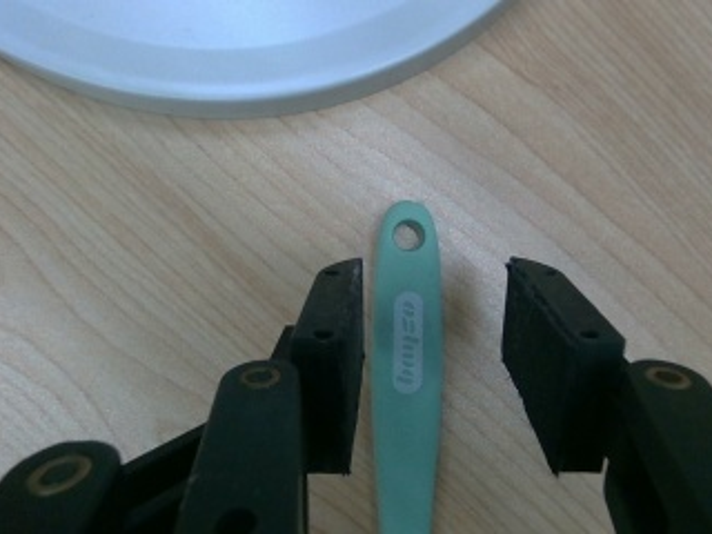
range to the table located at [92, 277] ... 0.13 m
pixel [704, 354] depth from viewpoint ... 0.13 m
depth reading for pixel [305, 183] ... 0.13 m
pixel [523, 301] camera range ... 0.09 m
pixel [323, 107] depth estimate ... 0.13 m
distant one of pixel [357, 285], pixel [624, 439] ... pixel [357, 285]
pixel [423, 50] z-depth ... 0.12 m
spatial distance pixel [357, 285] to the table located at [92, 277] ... 0.07 m
